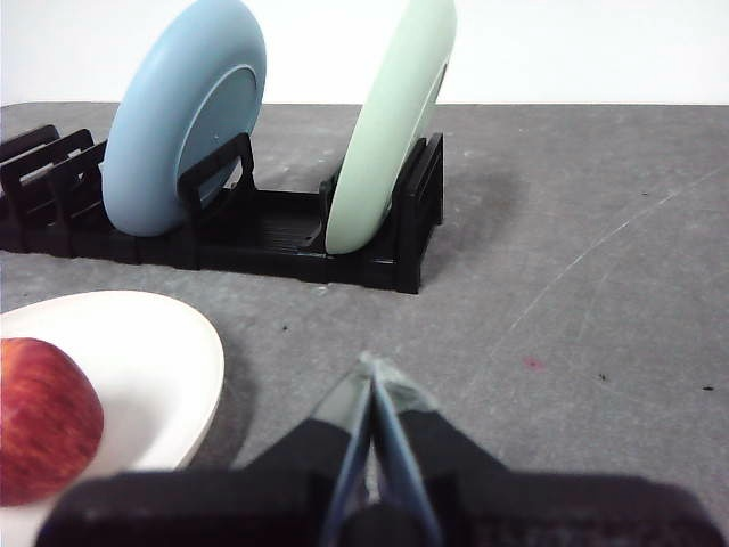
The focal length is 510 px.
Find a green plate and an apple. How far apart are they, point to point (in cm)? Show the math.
Green plate: pixel (392, 121), depth ≈ 28.2 cm
Apple: pixel (41, 416), depth ≈ 21.6 cm
Offset across the image ≈ 20.7 cm
Depth offset = 28.2 − 21.6 = 6.6 cm
Straight-line distance = √(offset across the image² + depth offset²) = √(20.7² + 6.6²) = 21.7 cm
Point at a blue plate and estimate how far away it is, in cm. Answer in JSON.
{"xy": [181, 121], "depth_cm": 33.7}
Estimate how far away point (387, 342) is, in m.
0.324
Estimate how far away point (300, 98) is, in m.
0.813
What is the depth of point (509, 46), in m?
0.696
